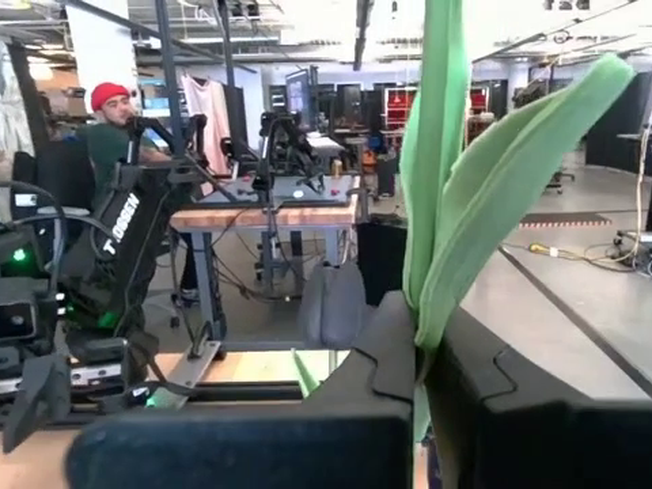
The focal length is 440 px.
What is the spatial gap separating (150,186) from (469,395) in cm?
64.9

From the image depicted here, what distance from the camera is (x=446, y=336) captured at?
8.1 cm

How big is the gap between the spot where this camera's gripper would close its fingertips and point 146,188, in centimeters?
60.5

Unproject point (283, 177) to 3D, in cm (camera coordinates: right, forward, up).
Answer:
(-22.2, 238.8, 35.9)

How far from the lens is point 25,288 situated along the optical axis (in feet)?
1.336

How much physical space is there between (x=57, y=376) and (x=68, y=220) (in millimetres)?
229

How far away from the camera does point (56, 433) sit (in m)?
0.644

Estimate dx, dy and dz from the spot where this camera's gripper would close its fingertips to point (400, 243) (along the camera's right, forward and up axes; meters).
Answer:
(0.433, 2.552, 0.022)

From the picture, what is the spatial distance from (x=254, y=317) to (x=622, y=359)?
2.050 meters

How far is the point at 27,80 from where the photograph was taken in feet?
11.138

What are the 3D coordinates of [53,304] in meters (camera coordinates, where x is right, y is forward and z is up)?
(-0.248, 0.426, -0.055)

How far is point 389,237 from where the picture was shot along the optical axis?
269.7 cm

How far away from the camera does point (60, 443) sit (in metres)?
0.624

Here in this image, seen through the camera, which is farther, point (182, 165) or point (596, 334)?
point (596, 334)

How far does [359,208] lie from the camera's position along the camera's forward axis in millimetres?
2104

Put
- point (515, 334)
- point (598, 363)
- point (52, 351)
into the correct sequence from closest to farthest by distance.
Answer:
point (52, 351), point (598, 363), point (515, 334)

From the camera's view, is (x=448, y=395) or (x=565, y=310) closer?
(x=448, y=395)

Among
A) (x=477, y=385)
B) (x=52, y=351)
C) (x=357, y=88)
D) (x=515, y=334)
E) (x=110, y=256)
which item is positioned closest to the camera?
(x=477, y=385)

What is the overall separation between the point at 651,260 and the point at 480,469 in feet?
13.391

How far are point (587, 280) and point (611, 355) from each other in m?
1.172

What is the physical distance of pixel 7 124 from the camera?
3126 mm

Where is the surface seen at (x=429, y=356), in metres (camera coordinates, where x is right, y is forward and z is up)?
(0.020, 0.085, -0.022)

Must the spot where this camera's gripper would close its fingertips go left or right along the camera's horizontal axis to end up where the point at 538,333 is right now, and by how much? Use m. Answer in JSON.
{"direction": "right", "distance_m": 1.226}

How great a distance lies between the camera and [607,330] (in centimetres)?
245.1

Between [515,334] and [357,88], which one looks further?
[357,88]

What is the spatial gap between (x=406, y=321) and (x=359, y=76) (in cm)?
527.1

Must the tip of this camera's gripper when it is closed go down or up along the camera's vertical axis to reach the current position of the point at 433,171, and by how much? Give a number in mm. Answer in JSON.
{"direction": "up", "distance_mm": 32}
